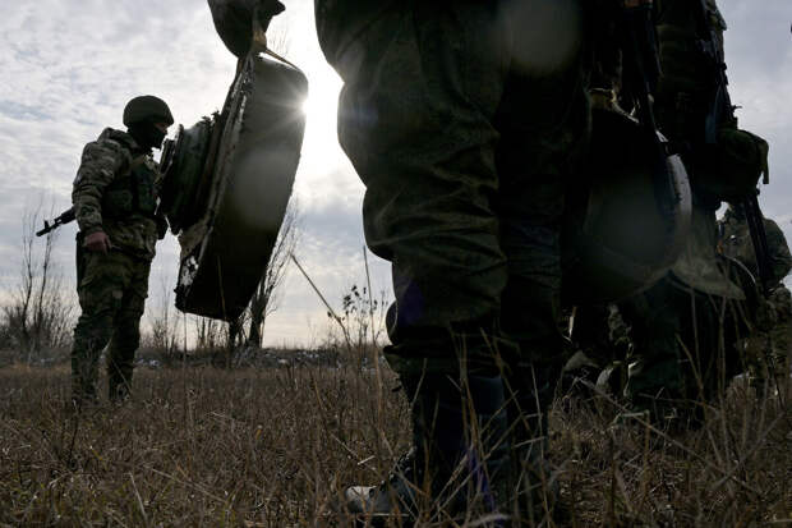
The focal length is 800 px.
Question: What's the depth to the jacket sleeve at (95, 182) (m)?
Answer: 4.47 m

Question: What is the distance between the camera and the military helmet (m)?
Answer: 4.86 m

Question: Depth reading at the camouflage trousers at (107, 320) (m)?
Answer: 4.49 m

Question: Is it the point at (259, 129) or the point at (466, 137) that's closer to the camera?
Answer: the point at (466, 137)

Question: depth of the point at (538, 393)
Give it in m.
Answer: 2.17 m

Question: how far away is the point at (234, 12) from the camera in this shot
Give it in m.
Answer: 2.26 m

